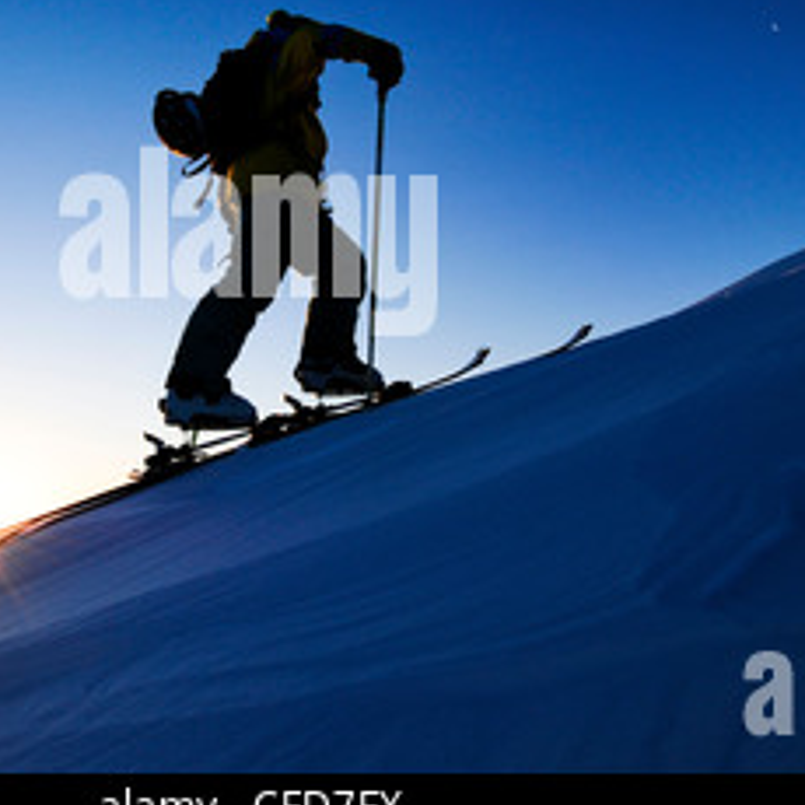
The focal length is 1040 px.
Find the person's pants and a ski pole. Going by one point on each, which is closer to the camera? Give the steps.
Person's pants: at (260, 278), depth ≈ 367.8 cm
Ski pole: at (376, 232), depth ≈ 446.7 cm
Depths: 367.8 < 446.7
Closer: person's pants
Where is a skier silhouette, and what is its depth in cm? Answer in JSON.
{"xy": [281, 232], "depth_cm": 371.8}
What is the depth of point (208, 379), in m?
3.638
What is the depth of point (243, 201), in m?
3.737
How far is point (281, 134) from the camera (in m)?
3.777
